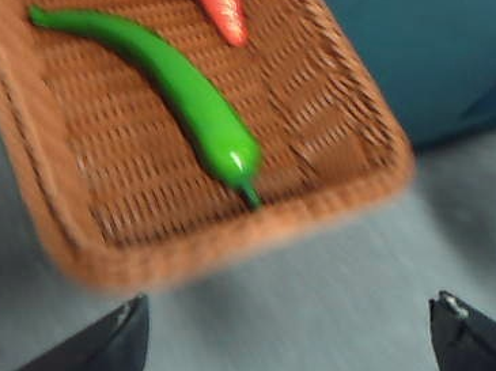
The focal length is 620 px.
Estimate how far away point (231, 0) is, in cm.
40.1
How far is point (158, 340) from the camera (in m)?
0.314
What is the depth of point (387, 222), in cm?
39.0
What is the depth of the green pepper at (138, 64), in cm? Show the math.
True size ~ 14.7 cm
Edge pixels: (74, 9), (258, 167)
Size in pixels = sqrt((258 - 74)**2 + (167 - 9)**2) = 243 px
Distance from the camera = focal length * true size / size in pixels = 620 * 14.7 / 243 = 37.5 cm
